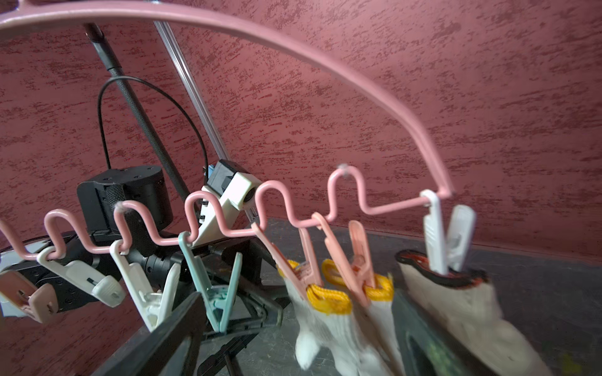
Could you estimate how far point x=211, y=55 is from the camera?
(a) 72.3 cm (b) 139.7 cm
(a) 72.3 cm
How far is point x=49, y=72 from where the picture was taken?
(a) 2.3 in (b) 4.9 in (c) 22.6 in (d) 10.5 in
(c) 22.6 in
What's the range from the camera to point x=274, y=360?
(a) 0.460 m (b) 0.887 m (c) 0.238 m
(a) 0.460 m
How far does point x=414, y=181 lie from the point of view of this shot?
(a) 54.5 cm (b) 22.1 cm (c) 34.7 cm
(a) 54.5 cm
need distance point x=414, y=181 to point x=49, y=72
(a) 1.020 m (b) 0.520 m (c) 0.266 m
(a) 1.020 m
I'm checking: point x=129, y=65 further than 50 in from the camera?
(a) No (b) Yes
(a) No
